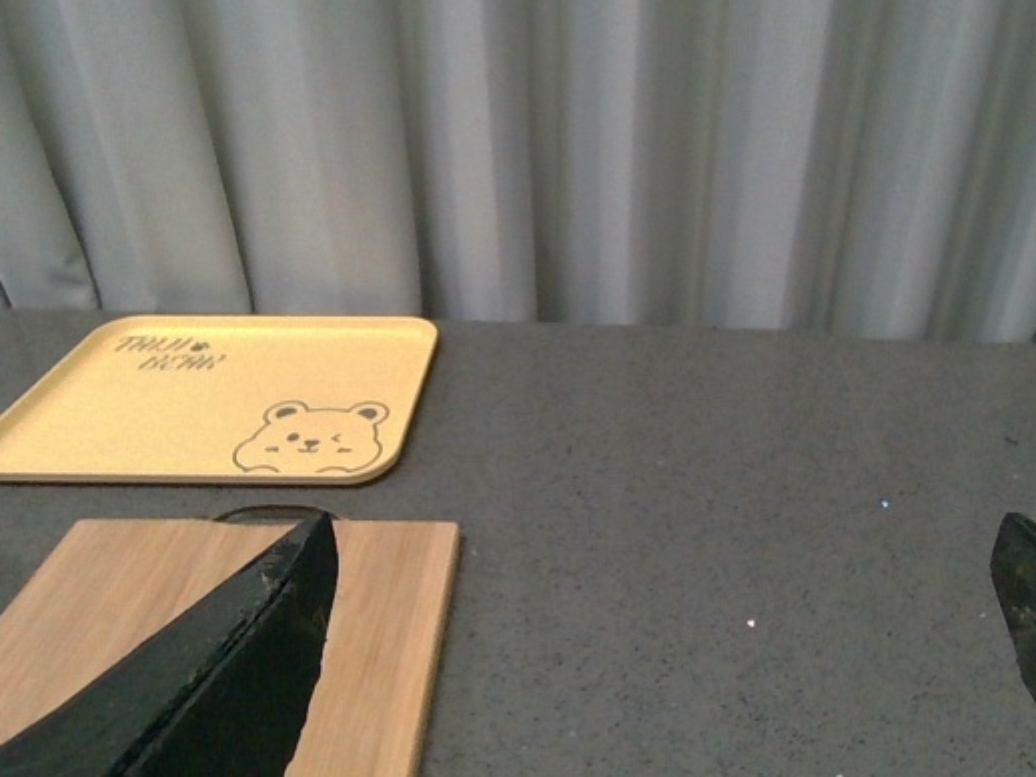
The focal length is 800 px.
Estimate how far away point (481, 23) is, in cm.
63.1
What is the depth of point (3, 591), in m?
0.467
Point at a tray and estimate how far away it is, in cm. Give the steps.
Pixel: (201, 397)
Endpoints: (19, 398), (418, 402)
Apparent size = √((418 − 19)² + (402 − 398)²) = 399 px
Real size ≈ 31.8 cm
Depth = focal length × real size / apparent size = 800 × 31.8 / 399 = 63.8 cm
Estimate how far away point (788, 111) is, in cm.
66.1
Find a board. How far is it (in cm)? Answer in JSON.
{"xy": [391, 643], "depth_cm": 40.6}
